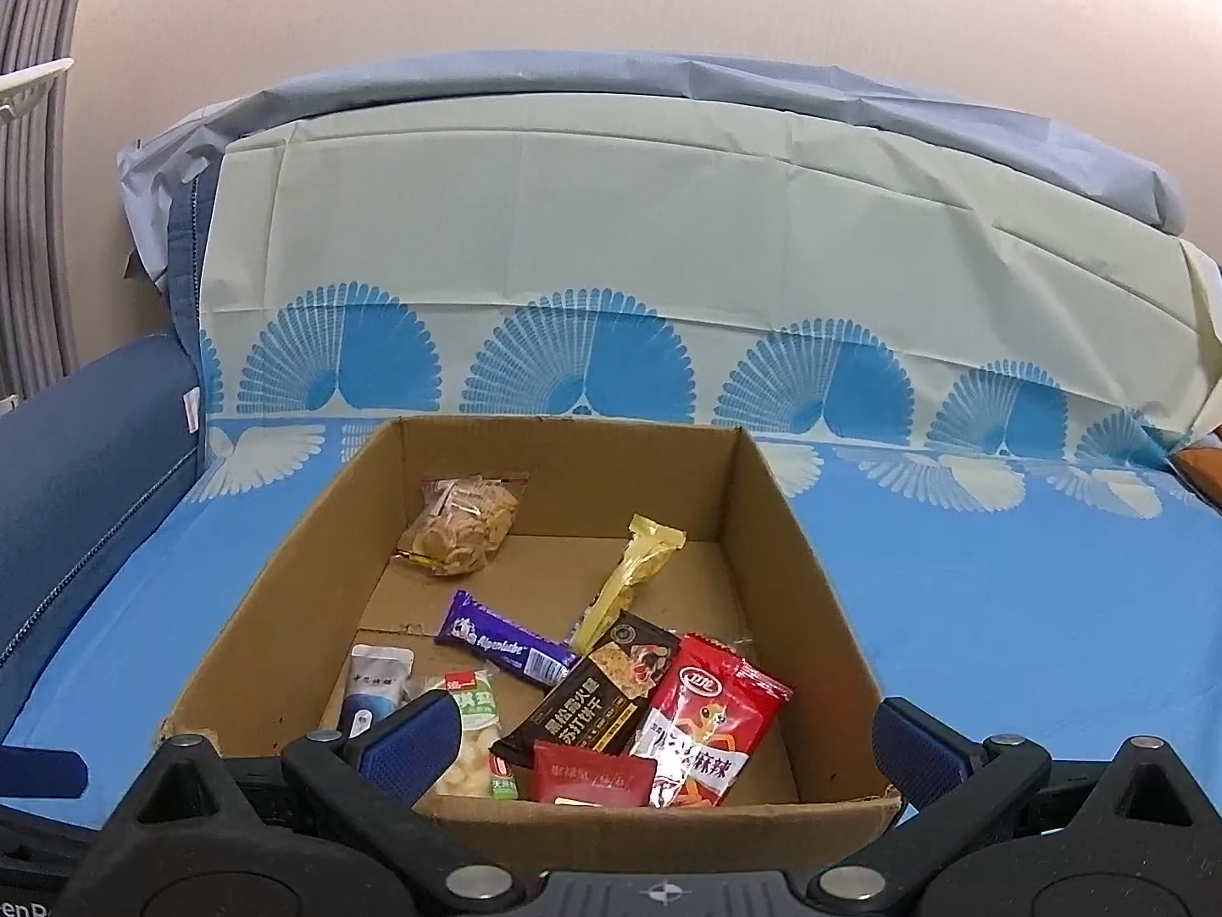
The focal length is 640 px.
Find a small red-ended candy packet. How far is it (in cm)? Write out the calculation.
Location: (713, 706)
Endpoints: (651, 701), (745, 762)
Apparent size = sqrt((745 - 651)^2 + (762 - 701)^2) = 112 px
True size ≈ 5.5 cm
Distance = focal length * true size / apparent size = 640 * 5.5 / 112 = 31.4 cm
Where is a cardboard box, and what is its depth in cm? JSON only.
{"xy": [298, 656], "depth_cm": 30.1}
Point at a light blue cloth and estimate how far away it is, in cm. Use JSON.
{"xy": [1052, 151], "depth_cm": 70.3}
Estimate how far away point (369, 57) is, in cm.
60.5
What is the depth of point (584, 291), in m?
0.677
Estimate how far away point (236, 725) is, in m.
0.230
